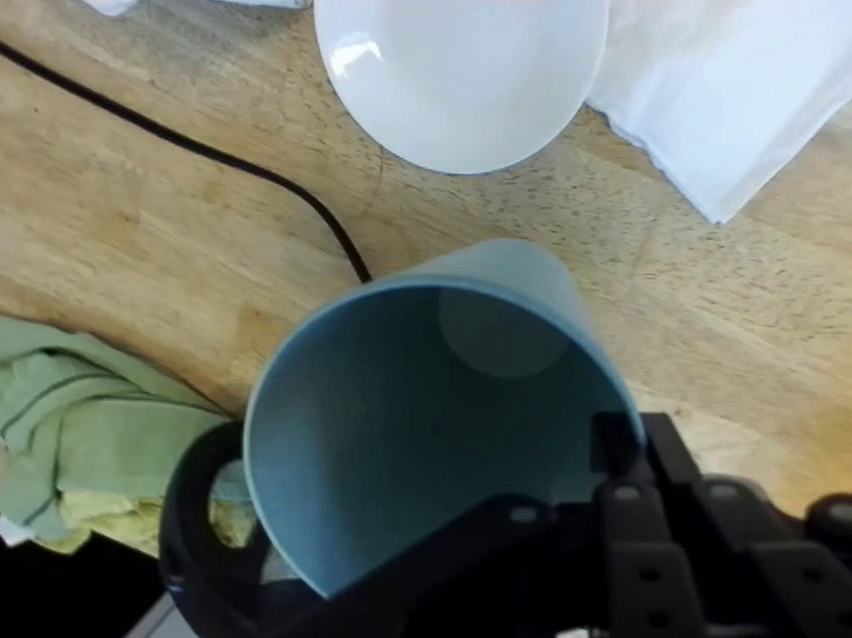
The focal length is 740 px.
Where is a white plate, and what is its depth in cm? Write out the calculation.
Position in the image: (462, 74)
Edges: (334, 86), (589, 86)
Apparent size = 589 - 334 = 255 px
Physical size: about 15.2 cm
Depth = focal length * physical size / apparent size = 740 * 15.2 / 255 = 44.1 cm
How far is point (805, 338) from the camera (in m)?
0.461
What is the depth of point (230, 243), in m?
0.526
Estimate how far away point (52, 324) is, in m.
0.595
